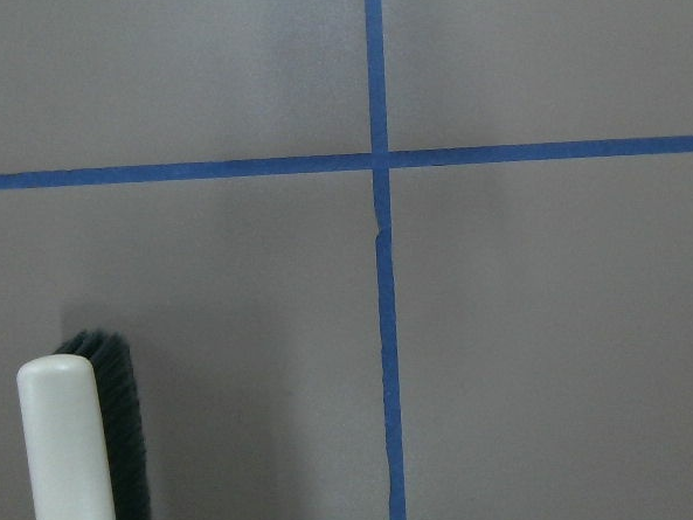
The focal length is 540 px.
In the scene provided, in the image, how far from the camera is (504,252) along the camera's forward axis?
12.81 inches

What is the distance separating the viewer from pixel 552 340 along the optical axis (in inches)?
12.84

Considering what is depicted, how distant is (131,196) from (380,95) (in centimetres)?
16.2

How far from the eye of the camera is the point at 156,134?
326 mm

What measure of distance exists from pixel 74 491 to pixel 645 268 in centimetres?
34.1

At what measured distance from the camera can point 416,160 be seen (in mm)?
324

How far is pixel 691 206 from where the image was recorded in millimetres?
323

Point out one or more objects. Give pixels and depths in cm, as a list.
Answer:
- brush [70, 442]: 27.4 cm

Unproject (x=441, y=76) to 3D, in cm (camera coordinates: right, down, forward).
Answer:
(5.7, -11.0, 32.3)

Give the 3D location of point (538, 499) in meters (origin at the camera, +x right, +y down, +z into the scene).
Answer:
(0.116, 0.145, 0.328)

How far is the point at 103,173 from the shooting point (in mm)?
327

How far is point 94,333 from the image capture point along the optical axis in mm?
329

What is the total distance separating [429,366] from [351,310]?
58 mm

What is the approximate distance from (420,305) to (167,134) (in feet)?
0.604

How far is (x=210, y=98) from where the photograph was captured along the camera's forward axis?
0.325m
